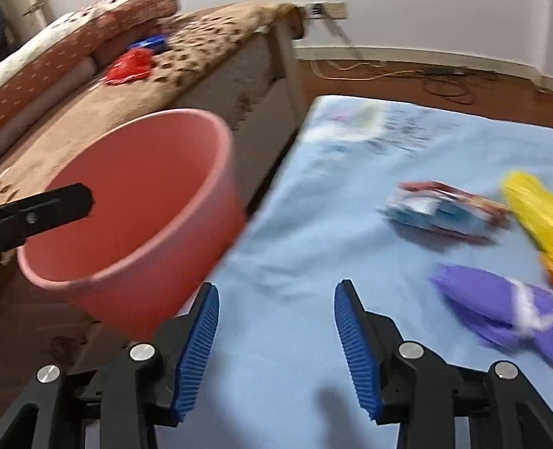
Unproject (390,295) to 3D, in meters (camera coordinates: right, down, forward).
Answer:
(0.066, 0.042, 0.180)

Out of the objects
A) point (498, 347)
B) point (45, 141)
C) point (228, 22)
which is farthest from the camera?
point (228, 22)

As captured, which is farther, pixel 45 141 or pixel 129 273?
pixel 45 141

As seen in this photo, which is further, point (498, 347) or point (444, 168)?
point (444, 168)

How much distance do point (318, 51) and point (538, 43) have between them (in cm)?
115.0

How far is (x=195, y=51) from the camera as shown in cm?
56.1

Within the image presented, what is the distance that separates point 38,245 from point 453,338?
0.346m

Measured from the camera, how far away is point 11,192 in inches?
13.76

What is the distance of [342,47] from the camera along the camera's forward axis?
1470 mm

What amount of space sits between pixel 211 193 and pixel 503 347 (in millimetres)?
205

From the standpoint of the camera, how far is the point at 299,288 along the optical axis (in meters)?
0.195

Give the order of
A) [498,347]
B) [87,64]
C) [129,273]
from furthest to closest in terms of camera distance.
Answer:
[87,64] > [129,273] > [498,347]

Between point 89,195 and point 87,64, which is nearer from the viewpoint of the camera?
point 89,195

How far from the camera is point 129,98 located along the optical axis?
46.1 cm

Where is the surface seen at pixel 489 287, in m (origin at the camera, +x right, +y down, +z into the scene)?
(0.106, 0.033, 0.137)

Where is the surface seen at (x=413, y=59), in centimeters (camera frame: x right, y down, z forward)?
(67.1, -80.0, 135.9)

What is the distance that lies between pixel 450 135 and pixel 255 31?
0.612m

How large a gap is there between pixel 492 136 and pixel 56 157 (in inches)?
20.52

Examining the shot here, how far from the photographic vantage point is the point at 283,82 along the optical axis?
867mm

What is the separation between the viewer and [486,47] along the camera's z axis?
115.0cm

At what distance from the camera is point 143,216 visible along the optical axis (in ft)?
1.294

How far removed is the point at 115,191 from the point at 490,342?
1.281 feet

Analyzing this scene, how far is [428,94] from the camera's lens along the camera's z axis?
1185 millimetres
